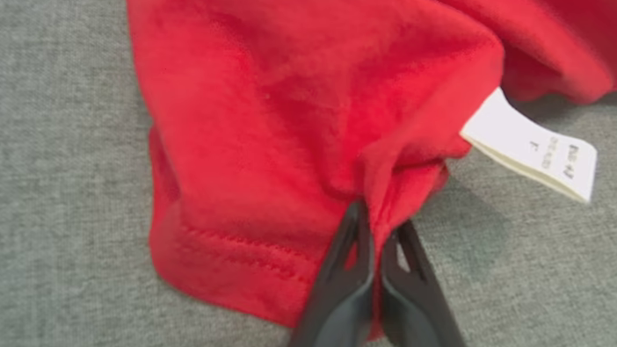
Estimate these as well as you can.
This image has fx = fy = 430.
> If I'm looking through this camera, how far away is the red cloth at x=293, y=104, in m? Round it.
About 0.10 metres
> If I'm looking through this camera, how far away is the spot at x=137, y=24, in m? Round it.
About 0.11 metres
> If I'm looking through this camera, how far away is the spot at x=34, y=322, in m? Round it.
About 0.09 metres
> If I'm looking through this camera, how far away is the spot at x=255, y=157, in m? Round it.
About 0.10 metres
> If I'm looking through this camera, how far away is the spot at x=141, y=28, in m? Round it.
About 0.11 metres
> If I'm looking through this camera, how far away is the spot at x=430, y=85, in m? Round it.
About 0.10 metres
